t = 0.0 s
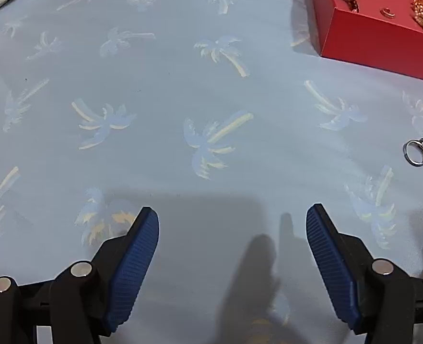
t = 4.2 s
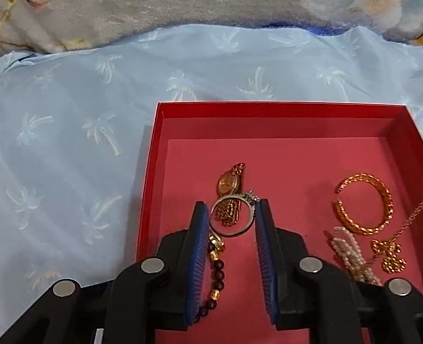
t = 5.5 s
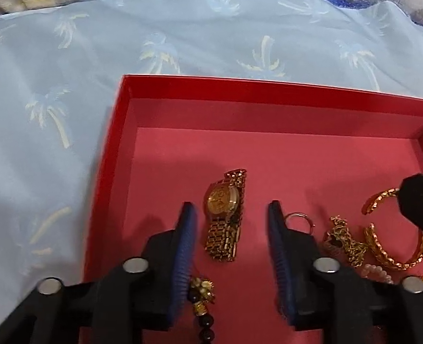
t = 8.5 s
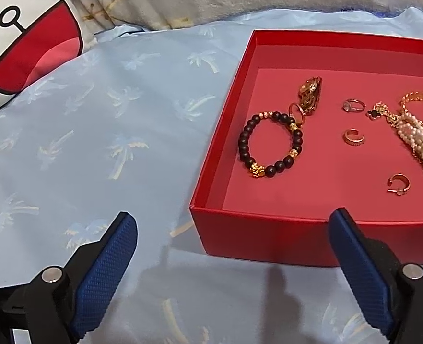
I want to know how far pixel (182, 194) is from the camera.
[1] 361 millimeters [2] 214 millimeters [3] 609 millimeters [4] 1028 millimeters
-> [2] 214 millimeters
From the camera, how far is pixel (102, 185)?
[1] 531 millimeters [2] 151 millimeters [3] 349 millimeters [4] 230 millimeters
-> [4] 230 millimeters
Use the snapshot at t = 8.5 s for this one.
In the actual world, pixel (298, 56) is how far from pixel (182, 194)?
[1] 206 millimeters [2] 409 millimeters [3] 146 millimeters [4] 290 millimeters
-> [1] 206 millimeters
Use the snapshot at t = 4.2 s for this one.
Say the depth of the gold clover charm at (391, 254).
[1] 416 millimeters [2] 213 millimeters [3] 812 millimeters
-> [2] 213 millimeters
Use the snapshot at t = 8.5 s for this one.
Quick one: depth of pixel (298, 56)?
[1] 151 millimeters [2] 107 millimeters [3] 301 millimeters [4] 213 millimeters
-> [3] 301 millimeters
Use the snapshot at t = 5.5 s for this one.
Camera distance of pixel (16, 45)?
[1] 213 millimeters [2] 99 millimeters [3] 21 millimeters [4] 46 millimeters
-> [1] 213 millimeters
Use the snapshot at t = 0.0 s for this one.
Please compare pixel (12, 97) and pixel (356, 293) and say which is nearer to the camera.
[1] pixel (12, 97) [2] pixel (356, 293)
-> [2] pixel (356, 293)
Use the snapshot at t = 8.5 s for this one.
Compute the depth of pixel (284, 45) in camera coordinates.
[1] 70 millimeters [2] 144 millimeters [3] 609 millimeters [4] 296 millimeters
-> [4] 296 millimeters
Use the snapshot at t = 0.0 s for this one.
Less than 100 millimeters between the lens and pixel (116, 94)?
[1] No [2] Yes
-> [1] No
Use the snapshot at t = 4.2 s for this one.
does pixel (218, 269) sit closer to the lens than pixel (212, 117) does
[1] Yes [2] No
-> [1] Yes
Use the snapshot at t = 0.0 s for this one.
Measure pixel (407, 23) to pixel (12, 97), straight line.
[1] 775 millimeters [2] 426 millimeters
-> [2] 426 millimeters
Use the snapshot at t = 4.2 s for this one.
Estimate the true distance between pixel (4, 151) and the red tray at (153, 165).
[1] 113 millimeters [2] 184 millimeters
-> [2] 184 millimeters
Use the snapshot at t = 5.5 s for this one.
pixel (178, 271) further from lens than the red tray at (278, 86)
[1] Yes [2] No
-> [2] No
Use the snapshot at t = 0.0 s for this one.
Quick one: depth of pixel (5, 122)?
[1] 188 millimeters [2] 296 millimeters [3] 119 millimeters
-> [1] 188 millimeters
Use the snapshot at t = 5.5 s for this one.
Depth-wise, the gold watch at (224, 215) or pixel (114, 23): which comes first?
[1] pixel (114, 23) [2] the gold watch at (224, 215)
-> [2] the gold watch at (224, 215)
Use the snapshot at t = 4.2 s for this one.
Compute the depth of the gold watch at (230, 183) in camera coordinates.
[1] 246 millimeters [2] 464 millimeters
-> [1] 246 millimeters
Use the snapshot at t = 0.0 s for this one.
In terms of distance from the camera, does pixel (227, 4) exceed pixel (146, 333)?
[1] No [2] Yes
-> [2] Yes
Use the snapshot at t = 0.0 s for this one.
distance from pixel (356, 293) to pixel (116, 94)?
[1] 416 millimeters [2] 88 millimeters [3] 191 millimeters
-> [3] 191 millimeters
